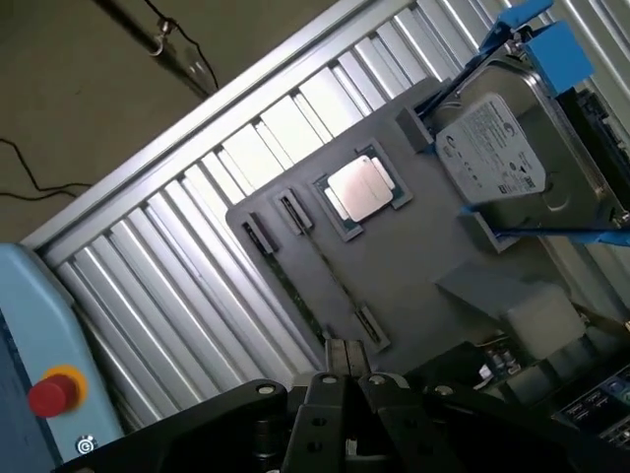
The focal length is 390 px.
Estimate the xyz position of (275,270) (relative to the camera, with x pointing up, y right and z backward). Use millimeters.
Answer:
(-24, -32, -322)

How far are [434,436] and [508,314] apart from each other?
126mm

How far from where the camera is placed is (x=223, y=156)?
32.8 centimetres

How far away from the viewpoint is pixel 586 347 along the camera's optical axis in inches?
12.84

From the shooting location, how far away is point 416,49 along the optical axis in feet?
1.043

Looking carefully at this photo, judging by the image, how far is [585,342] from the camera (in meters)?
0.326

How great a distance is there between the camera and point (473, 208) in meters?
0.301

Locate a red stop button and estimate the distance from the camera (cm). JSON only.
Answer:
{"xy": [50, 395], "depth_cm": 28.2}

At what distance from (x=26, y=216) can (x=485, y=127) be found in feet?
4.755

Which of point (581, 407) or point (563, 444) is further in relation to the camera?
point (581, 407)

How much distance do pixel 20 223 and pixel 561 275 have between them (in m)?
1.484

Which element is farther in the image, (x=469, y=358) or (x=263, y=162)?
(x=263, y=162)

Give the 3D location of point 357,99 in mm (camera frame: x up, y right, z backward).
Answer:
(117, 36, -320)

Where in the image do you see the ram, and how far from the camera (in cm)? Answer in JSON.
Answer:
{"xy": [326, 272], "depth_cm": 32.0}

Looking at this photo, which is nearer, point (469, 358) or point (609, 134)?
point (609, 134)

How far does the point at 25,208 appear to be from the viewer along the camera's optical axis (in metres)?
1.239

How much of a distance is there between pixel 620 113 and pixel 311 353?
0.326 metres

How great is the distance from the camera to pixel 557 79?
15.8 centimetres

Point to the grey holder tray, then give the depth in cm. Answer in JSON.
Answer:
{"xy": [423, 237], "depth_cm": 31.7}

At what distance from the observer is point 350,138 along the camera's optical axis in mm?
316
